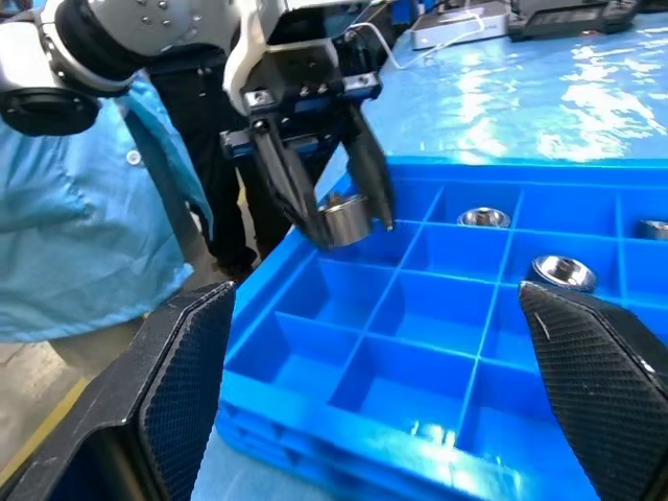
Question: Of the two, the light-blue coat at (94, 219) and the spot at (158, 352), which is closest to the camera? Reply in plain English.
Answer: Of the light-blue coat at (94, 219) and the spot at (158, 352), the lower depth value goes to the spot at (158, 352).

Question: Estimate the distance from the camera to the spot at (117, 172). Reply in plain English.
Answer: Along the camera's viewing axis, the spot at (117, 172) is 523 millimeters out.

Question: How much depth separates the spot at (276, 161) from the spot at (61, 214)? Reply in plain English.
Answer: Relative to the spot at (276, 161), the spot at (61, 214) is further back by 278 millimeters.

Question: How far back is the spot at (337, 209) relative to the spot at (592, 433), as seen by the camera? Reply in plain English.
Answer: From the camera, the spot at (337, 209) is more distant than the spot at (592, 433) by 141 millimeters.

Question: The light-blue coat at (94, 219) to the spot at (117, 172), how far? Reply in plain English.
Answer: Measured in 3D, the distance from the light-blue coat at (94, 219) to the spot at (117, 172) is 66 millimeters.

